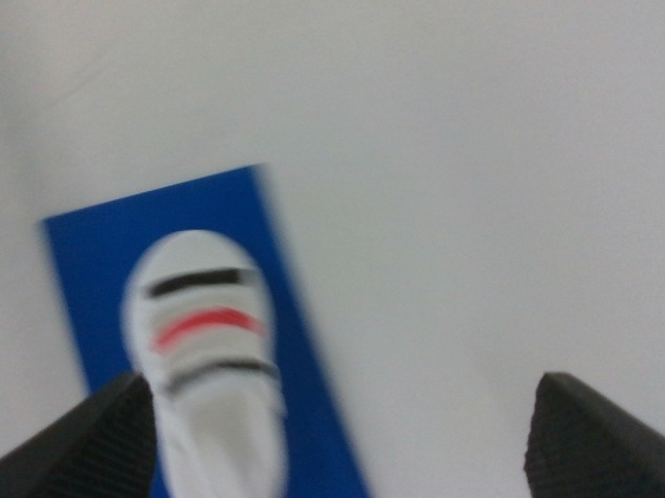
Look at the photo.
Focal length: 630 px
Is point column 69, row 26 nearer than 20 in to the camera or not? yes
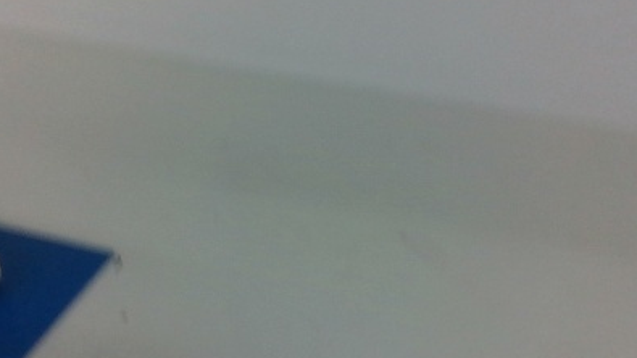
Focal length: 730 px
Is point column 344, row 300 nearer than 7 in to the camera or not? no
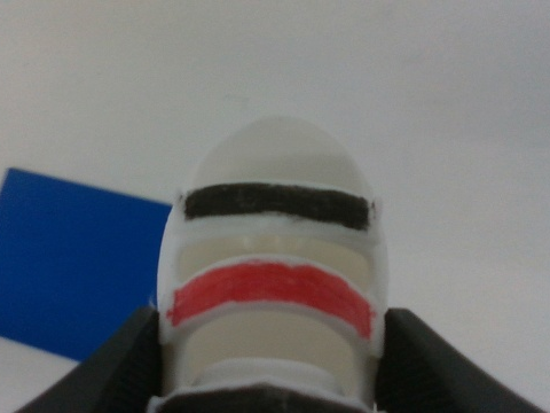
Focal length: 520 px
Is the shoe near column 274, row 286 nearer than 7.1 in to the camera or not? yes
